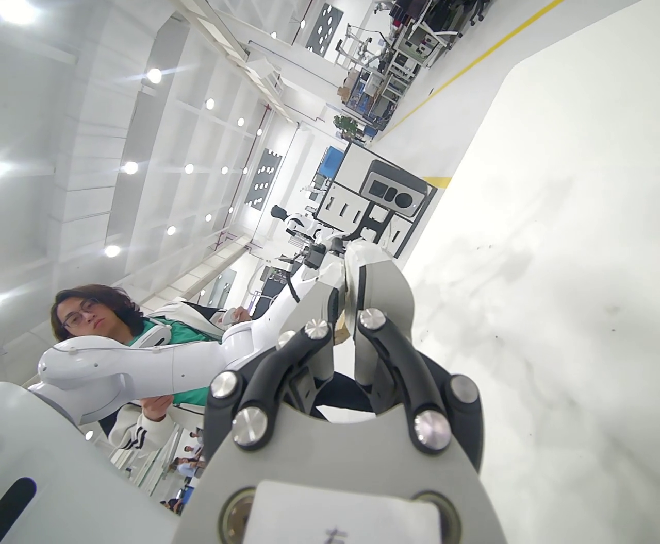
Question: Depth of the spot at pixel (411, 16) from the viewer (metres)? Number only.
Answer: 3.29

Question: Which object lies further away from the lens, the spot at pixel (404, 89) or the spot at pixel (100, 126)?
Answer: spot at pixel (404, 89)

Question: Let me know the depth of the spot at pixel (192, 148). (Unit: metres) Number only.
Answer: 4.22

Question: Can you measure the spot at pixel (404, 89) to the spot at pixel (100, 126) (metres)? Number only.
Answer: 5.03

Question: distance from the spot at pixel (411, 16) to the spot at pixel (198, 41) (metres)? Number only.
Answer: 3.04

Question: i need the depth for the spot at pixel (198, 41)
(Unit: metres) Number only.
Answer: 3.27

